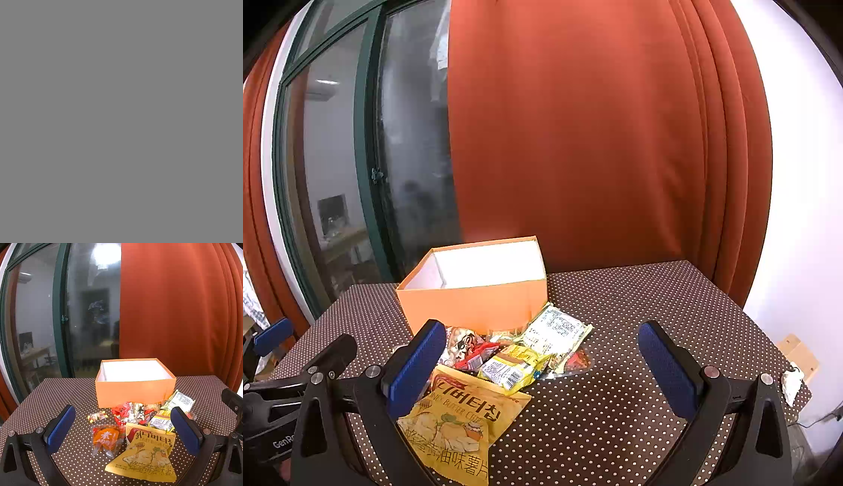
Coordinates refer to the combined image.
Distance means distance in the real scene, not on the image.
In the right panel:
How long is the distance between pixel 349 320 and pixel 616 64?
102.5 centimetres

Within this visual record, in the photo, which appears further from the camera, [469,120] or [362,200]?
[362,200]

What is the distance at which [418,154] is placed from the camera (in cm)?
71.3

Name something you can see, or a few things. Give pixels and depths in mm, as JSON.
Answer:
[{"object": "large yellow chip bag", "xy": [463, 418], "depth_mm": 216}, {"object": "pale green packet", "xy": [556, 329], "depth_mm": 363}]

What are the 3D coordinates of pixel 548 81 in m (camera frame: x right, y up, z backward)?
(0.021, 0.427, -0.450)

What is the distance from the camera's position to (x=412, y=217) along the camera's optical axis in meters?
0.816

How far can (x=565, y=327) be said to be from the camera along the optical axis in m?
0.363

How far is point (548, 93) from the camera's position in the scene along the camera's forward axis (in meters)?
0.465

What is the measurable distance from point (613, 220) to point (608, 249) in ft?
0.290

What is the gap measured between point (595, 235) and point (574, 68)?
1.512 ft

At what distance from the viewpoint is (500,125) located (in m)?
0.498

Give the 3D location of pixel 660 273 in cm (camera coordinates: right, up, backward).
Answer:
(36.7, -5.5, -64.3)

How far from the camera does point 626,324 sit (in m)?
0.455

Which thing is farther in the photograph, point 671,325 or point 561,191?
point 561,191

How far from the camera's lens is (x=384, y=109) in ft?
2.013

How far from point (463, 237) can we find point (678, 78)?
0.778 m

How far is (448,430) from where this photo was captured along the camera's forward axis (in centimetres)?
19.7
